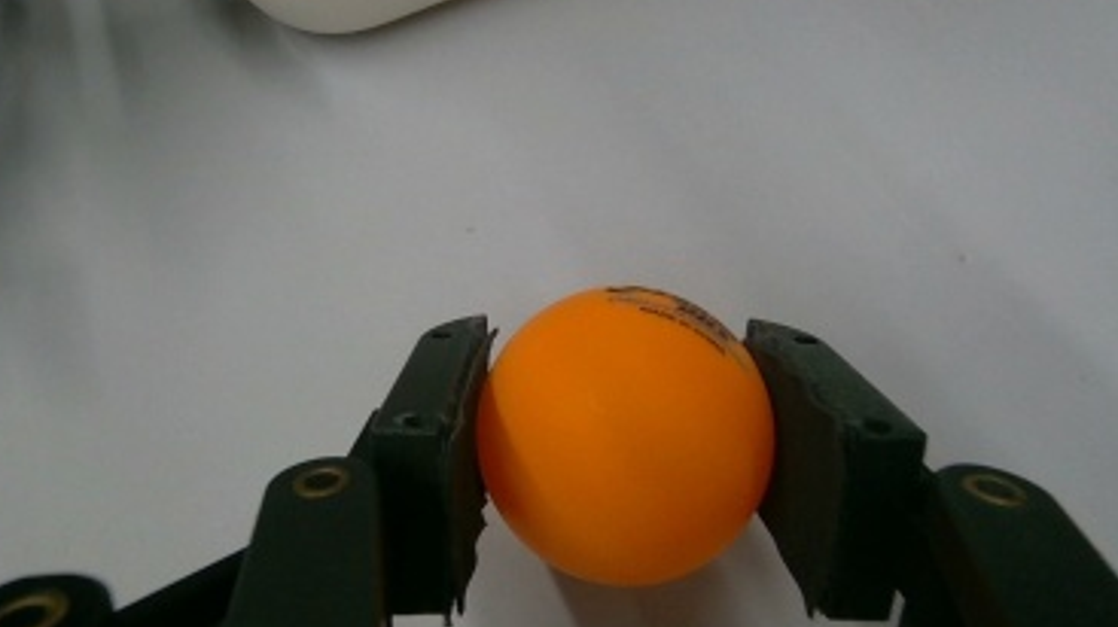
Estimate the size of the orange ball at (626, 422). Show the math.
Actual size ≈ 3.2 cm
Edge pixels: (626, 287), (626, 582)
Size in pixels = 582 − 287 = 295 px
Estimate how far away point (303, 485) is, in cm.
6.3
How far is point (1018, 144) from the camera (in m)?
0.149
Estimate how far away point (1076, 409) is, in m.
0.119
